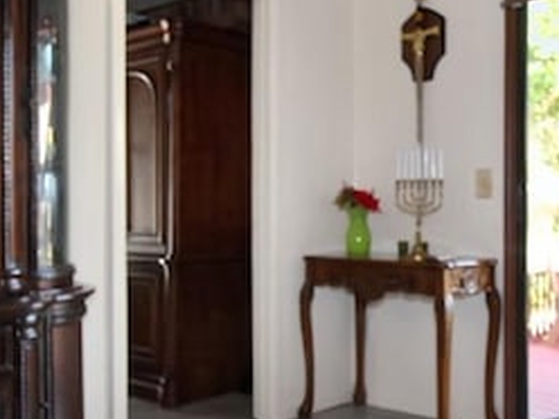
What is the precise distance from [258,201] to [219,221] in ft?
2.18

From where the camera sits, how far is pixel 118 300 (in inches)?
132

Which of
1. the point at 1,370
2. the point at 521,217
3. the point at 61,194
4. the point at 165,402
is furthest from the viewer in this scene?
the point at 165,402

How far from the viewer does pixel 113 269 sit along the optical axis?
11.0 feet

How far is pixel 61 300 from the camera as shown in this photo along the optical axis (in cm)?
267

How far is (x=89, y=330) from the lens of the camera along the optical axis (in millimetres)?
3276

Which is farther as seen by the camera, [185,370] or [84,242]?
[185,370]

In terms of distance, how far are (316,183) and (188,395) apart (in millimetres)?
1451

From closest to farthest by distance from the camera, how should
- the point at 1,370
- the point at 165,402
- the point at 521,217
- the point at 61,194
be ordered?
the point at 1,370 < the point at 61,194 < the point at 521,217 < the point at 165,402

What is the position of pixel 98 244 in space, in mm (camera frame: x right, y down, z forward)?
(-737, 153, 3314)

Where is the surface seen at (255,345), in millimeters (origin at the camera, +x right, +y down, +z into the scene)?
(-120, 719, 4088)

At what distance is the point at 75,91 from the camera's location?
3.25 m

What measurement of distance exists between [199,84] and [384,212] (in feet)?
4.21

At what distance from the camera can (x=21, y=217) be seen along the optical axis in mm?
2521

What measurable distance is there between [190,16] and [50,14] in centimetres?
212

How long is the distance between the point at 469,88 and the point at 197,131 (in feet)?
5.12

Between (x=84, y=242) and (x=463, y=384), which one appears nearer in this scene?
(x=84, y=242)

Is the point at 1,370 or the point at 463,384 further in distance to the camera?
the point at 463,384

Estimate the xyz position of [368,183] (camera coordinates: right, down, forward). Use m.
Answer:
(0.50, -0.14, 4.36)

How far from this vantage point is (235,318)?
189 inches

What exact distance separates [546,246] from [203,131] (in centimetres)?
203

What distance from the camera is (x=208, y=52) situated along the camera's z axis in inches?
183

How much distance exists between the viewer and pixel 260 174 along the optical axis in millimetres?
4053
